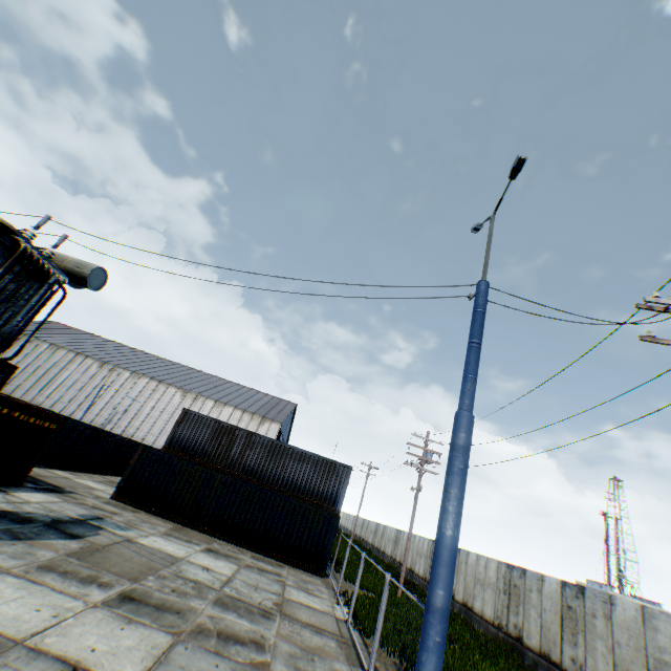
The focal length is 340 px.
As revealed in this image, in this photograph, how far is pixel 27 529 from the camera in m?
9.68

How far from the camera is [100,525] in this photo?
41.4 feet

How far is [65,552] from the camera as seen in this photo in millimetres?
9094

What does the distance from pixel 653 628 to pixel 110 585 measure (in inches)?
607

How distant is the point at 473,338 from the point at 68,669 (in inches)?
317

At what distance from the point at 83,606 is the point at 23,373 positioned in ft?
180

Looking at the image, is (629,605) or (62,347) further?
(62,347)

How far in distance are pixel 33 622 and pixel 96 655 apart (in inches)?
52.8

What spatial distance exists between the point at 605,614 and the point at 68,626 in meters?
15.9

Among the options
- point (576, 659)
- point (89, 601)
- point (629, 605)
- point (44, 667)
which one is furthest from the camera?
point (576, 659)

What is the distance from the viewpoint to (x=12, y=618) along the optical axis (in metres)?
5.63

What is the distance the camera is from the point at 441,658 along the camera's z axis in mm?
3930

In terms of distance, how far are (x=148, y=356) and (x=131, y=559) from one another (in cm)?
5587

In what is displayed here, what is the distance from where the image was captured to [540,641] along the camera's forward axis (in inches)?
550

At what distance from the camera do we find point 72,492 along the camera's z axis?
16.5 metres

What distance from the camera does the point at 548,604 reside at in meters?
14.1

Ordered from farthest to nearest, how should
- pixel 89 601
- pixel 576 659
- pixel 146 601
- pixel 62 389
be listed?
pixel 62 389 → pixel 576 659 → pixel 146 601 → pixel 89 601

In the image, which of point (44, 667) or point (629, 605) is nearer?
point (44, 667)

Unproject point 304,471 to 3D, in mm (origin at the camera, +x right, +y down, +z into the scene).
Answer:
(-2035, 8935, 22078)

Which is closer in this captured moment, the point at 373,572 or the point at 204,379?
the point at 373,572

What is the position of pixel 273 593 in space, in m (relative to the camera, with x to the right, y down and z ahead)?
(-2.21, 9.16, 11.89)

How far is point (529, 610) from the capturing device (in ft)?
49.3

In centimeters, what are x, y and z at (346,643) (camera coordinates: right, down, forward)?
(32, 896, 977)
